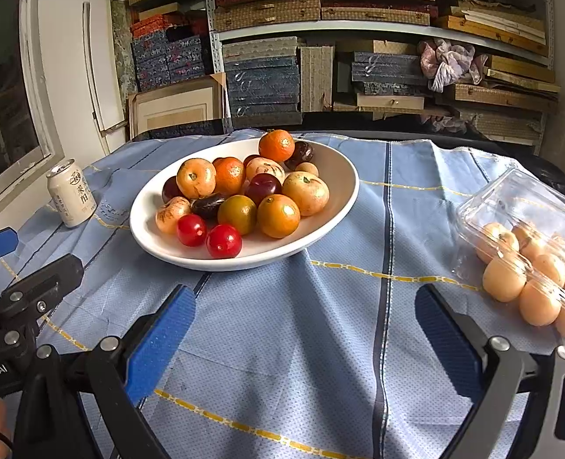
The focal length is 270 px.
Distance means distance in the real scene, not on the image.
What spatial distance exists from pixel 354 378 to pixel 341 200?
166 mm

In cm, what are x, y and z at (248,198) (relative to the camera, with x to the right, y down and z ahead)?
(-3.2, -2.8, 24.7)

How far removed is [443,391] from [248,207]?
8.40 inches

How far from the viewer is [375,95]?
44.82 inches

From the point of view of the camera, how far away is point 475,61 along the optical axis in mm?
857

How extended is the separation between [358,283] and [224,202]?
0.14m

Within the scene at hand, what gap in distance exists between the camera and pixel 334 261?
230mm

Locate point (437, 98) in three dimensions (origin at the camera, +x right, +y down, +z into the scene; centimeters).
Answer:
(76.3, -64.5, 105.5)

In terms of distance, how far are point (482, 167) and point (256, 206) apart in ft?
1.19

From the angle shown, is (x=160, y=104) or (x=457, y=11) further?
(x=160, y=104)

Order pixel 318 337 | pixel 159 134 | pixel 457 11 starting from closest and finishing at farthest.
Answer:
pixel 318 337 < pixel 159 134 < pixel 457 11

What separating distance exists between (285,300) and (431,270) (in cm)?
12.4

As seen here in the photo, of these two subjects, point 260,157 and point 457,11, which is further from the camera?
point 457,11

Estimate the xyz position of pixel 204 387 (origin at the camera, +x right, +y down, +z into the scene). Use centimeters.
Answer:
(-5.3, 10.4, 15.0)

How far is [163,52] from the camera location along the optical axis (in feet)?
4.05

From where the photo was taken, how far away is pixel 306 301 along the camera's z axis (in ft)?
0.65

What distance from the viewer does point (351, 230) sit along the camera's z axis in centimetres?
25.7

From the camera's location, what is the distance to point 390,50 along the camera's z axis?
102.8cm

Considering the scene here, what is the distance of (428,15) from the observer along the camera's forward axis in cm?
80.9

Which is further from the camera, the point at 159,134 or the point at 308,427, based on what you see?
the point at 159,134

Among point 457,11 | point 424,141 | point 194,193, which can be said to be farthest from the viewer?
point 457,11

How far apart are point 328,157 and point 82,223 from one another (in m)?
0.37

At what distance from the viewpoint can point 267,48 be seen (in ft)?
3.70
